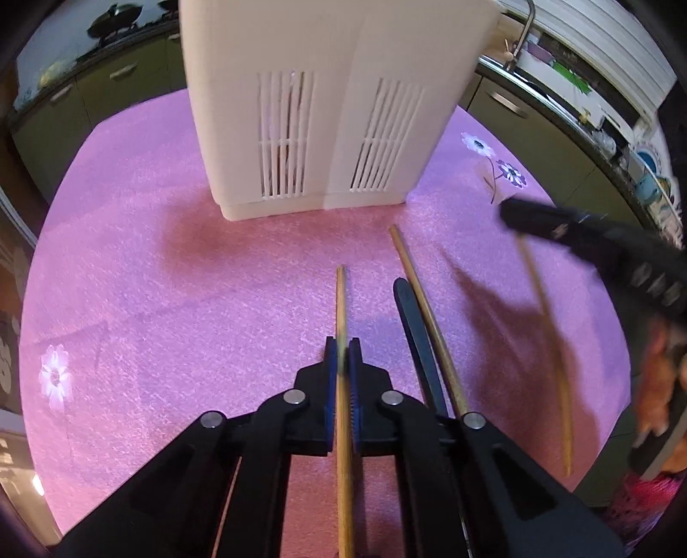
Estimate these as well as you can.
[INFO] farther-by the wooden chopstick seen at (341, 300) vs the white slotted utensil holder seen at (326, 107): 1.6 inches
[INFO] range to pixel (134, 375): 4.0 inches
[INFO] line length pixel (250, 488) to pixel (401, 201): 7.3 inches
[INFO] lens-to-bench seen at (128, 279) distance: 4.9 inches
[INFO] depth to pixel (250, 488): 1.7 inches
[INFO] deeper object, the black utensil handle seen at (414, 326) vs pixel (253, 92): the black utensil handle seen at (414, 326)
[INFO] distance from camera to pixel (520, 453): 1.9 inches
